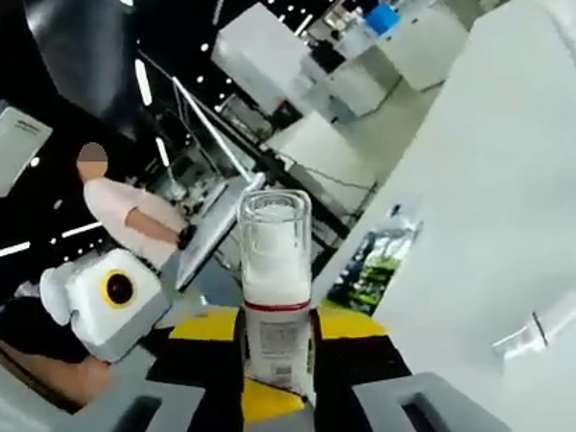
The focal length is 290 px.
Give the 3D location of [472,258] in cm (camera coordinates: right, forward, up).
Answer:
(20.3, 27.9, -5.3)

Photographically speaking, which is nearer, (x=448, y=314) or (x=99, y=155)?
(x=448, y=314)

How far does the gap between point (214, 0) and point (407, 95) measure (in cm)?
295.4

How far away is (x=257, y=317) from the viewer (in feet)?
0.319

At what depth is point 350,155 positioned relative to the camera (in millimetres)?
2096

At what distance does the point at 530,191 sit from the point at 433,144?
0.909 feet

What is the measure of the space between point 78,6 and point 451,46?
2733 millimetres

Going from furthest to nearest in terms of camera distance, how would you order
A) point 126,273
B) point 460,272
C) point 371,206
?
1. point 371,206
2. point 460,272
3. point 126,273

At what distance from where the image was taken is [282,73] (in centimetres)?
421.8

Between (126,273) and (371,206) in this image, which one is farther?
(371,206)

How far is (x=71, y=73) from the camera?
553mm

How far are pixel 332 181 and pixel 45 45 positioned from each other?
73.63 inches

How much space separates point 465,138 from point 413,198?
14.3 cm

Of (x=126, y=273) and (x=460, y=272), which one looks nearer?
(x=126, y=273)

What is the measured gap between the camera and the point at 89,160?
1.348 metres

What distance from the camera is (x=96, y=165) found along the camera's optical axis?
4.490 ft

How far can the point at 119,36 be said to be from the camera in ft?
1.227

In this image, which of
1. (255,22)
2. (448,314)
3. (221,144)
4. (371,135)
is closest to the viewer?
(448,314)

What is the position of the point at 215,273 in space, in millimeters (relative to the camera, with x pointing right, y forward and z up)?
(-397, 1580, -326)

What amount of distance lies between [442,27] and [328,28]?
3.528 meters

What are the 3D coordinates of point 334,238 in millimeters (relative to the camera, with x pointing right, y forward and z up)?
(331, 2110, -169)

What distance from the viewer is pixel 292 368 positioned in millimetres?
114

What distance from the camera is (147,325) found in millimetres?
190
